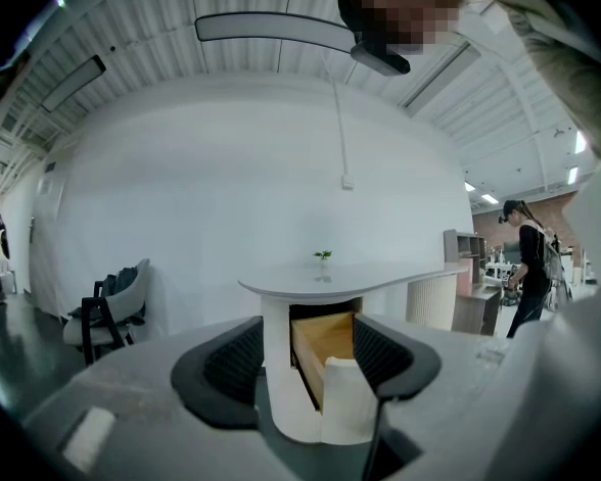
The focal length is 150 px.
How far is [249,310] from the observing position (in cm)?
85.5

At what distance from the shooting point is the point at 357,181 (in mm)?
1055

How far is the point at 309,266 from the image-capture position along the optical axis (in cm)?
93.7

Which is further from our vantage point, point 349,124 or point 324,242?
point 349,124

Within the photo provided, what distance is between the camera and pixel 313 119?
3.415ft

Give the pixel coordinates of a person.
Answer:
[532, 270]

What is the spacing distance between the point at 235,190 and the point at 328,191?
1.988 ft

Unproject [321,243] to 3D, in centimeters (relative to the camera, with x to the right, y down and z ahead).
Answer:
(13.2, 2.0, 96.5)

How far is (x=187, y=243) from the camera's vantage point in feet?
2.700

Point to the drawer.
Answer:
[324, 341]

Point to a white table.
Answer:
(332,276)

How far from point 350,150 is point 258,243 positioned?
0.983m

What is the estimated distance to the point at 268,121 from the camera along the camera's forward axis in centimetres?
97.4

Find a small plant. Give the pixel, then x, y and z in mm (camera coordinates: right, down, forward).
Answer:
(324,256), at (133, 91, 845)

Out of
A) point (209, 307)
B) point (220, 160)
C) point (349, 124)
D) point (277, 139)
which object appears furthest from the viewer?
point (349, 124)

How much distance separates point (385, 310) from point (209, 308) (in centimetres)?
122.9

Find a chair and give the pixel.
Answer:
[108, 316]

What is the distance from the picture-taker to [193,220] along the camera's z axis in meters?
0.840

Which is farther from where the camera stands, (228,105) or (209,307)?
(228,105)

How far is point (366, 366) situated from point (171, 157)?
139.1 cm

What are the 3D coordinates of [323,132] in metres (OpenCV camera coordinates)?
(0.175, -0.848, 1.046)

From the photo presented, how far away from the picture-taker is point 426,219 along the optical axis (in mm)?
1169
